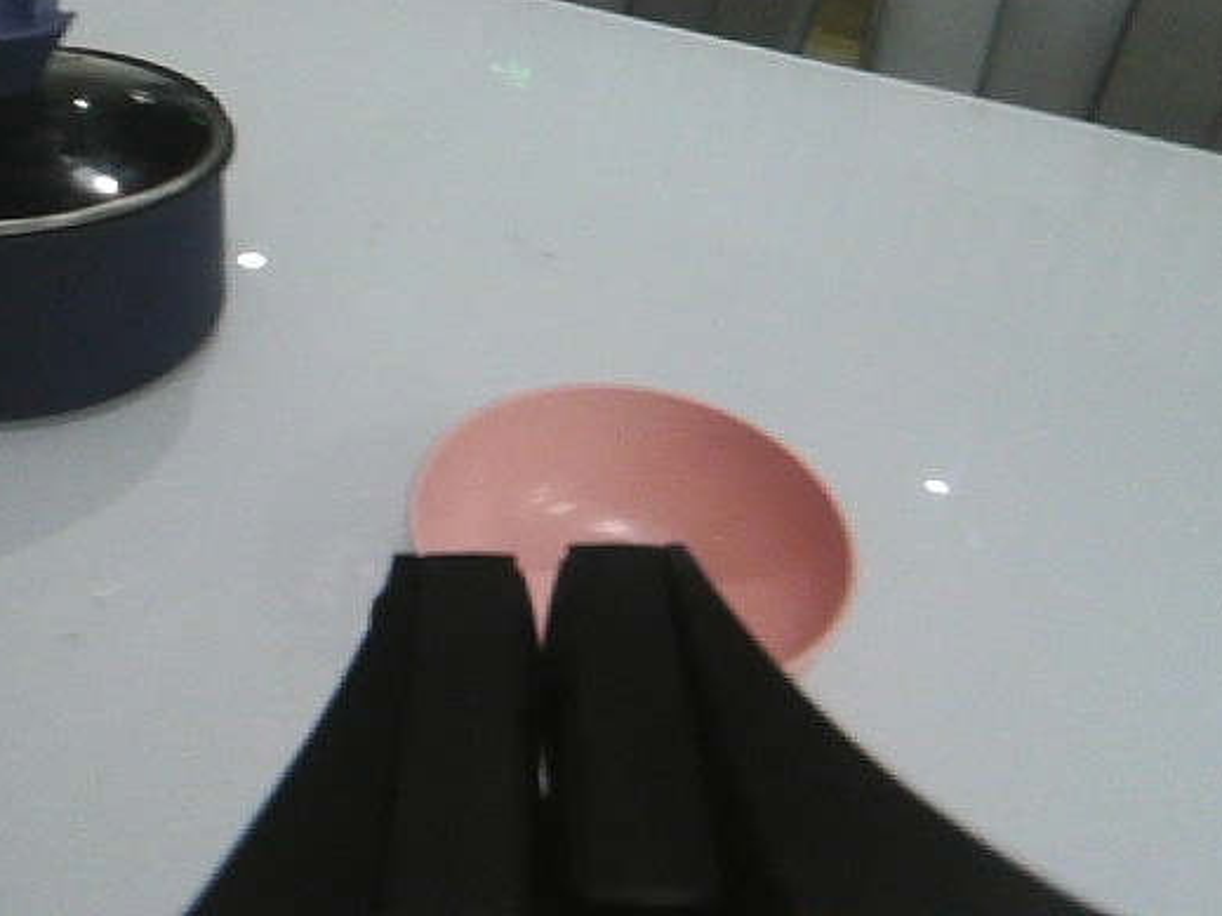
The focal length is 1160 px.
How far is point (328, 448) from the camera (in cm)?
45.3
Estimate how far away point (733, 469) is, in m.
0.40
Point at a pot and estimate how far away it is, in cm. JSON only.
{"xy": [29, 290], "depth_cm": 41.0}
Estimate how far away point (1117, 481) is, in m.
0.48
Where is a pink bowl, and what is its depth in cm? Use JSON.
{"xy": [674, 495], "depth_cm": 40.9}
